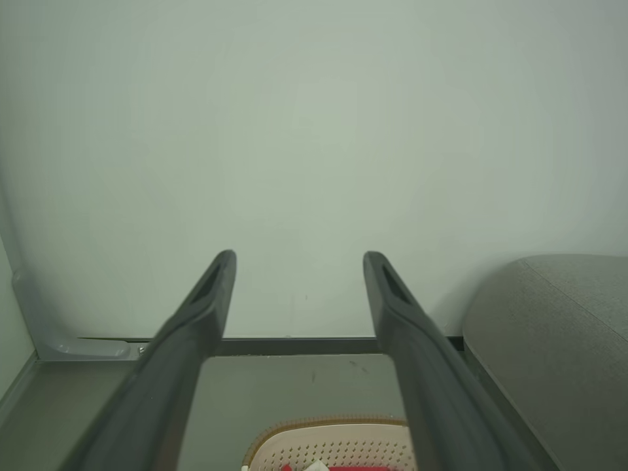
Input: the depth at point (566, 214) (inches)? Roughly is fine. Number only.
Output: 27
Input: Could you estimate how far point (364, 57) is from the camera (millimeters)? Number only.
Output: 486
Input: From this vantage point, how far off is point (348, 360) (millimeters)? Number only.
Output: 743
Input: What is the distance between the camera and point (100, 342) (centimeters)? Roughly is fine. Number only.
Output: 59
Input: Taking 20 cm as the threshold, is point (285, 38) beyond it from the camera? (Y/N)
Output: Y
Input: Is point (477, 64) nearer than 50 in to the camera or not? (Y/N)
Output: Y
